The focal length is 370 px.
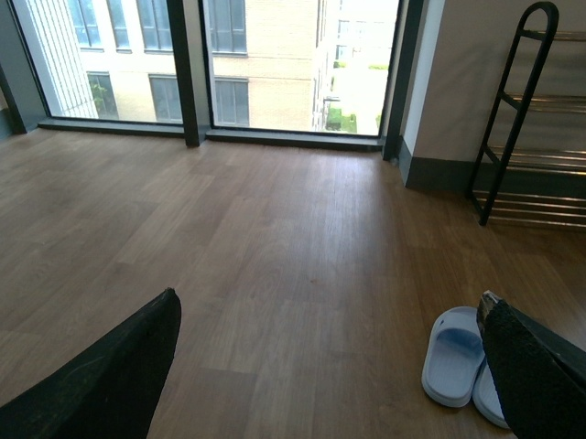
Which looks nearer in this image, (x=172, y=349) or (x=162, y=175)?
(x=172, y=349)

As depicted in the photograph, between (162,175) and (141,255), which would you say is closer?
(141,255)

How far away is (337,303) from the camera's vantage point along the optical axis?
2.631 ft

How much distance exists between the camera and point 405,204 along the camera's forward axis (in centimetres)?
120.0

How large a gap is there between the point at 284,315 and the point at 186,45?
117.3 centimetres

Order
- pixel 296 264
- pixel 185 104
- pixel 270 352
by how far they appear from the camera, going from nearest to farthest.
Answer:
pixel 270 352
pixel 296 264
pixel 185 104

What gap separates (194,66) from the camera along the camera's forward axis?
148.8 centimetres

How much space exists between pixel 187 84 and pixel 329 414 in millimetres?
1358

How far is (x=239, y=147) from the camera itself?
161.2cm

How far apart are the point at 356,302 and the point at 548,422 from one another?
749mm

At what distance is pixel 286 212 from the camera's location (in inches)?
44.72

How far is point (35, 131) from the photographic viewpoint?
1.747 meters

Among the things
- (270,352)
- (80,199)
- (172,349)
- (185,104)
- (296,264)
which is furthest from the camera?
(185,104)

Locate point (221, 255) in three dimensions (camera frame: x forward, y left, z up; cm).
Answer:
(93.9, 18.3, -7.9)

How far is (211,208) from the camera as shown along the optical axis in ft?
3.769

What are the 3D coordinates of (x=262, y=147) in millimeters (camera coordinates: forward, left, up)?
(1617, 134, 341)

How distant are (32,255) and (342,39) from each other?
4.429ft

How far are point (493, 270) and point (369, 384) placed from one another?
1.596ft

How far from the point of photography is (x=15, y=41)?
1.627 metres

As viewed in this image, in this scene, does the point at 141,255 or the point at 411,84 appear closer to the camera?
the point at 141,255

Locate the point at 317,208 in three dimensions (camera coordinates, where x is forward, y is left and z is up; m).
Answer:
(1.164, -0.078, 0.053)

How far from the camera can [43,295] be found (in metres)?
0.806

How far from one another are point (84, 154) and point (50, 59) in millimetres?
621
